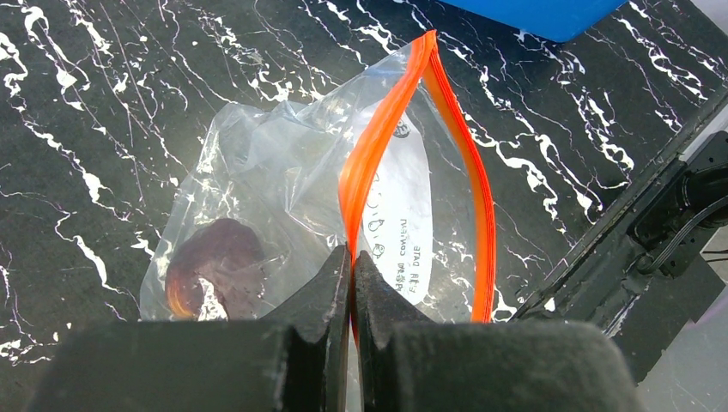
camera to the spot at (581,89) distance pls Approximately 43.2 cm
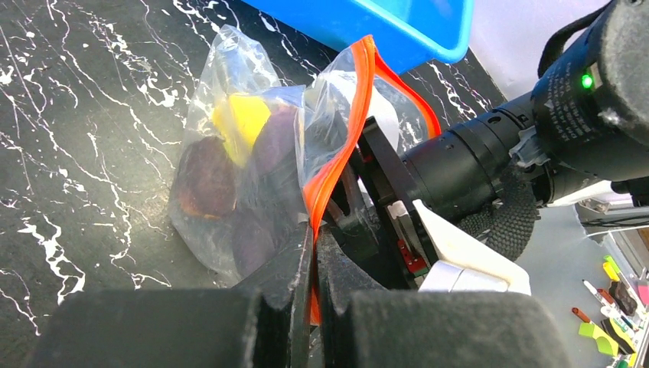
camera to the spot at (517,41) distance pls Approximately 61.5 cm
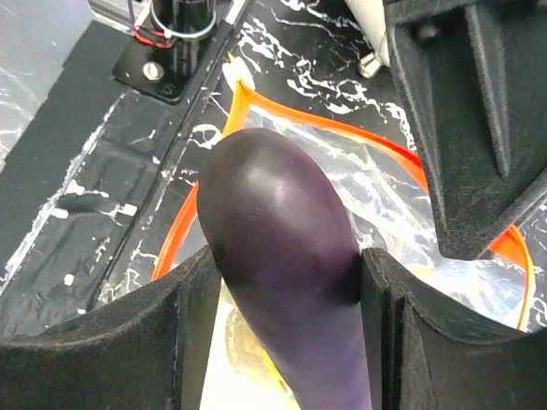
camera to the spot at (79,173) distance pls Approximately 38.1 cm
